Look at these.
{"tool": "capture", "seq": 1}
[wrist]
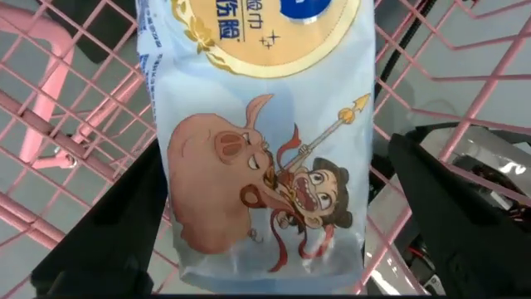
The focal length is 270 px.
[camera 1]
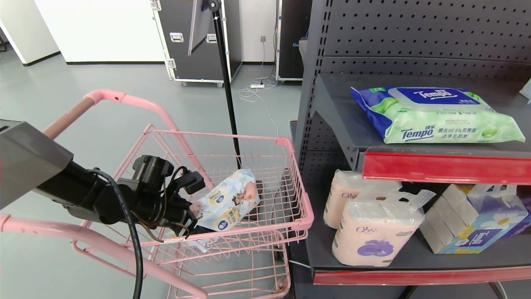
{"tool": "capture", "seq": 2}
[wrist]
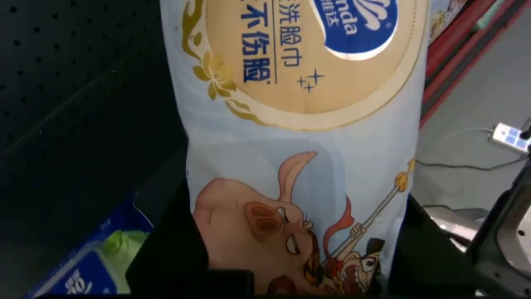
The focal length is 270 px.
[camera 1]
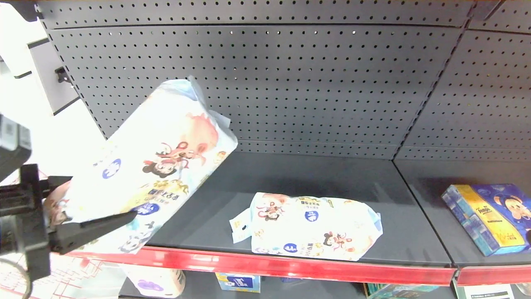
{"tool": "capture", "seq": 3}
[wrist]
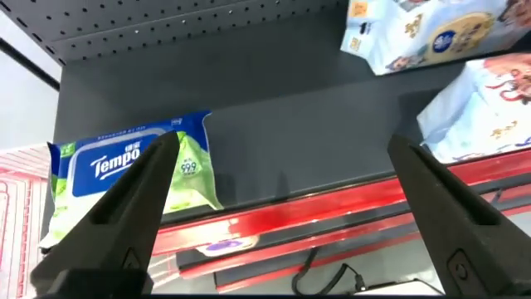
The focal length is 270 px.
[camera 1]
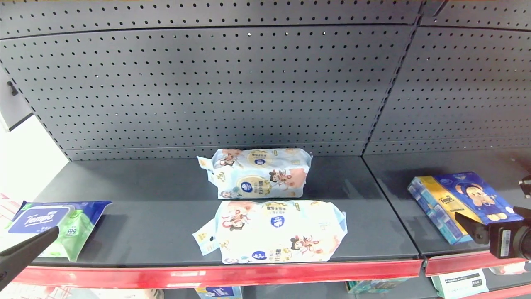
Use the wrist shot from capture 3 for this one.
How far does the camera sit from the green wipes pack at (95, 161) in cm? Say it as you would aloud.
Thirty centimetres
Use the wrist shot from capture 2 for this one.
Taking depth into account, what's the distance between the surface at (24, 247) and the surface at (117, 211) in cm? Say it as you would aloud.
Sixteen centimetres
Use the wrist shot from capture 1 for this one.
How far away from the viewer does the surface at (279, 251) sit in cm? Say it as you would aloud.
Nine centimetres
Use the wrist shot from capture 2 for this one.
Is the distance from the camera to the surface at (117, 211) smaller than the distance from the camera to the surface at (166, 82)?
Yes
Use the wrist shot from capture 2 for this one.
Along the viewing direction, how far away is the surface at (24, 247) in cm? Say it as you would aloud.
Thirty-five centimetres
